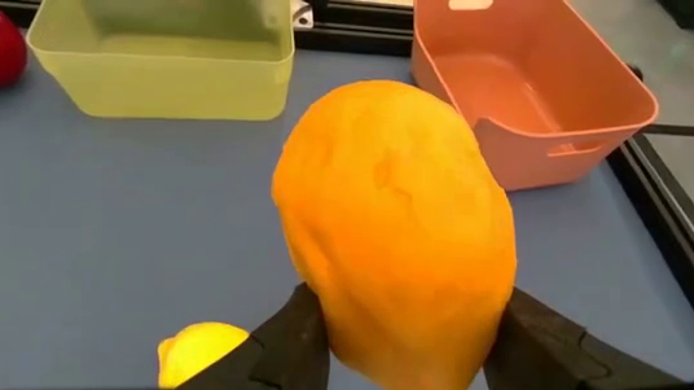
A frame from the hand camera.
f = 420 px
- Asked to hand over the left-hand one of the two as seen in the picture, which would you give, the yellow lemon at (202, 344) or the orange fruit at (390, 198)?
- the yellow lemon
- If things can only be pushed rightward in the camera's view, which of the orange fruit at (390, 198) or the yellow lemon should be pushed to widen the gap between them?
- the orange fruit
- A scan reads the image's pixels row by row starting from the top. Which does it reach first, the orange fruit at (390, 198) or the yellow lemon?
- the orange fruit
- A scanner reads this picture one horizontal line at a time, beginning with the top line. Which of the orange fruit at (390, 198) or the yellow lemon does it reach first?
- the orange fruit
